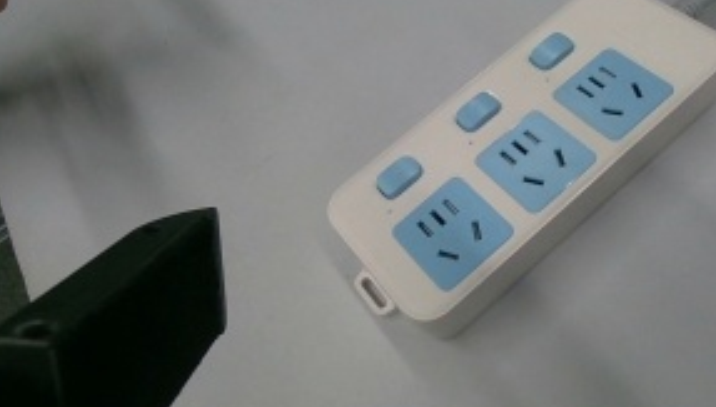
How far back from the lens is the spot at pixel x=412, y=223 (meters)? Leave out the unit.

0.205

depth check: the spot at pixel x=11, y=46 vs the spot at pixel x=46, y=210, which is farther

spot at pixel x=11, y=46

What's nearer the camera in this picture, the spot at pixel x=420, y=128 or the spot at pixel x=11, y=290?

spot at pixel x=420, y=128

what depth is the spot at pixel x=487, y=350 at
Answer in meters. Leave out the unit.

0.204

Estimate depth: the spot at pixel x=692, y=265. Answer in meters. Leave out the unit.

0.190

What's the spatial distance between the spot at pixel x=46, y=210 and the spot at pixel x=11, y=290 (meters)? Leave out the unit.

1.075

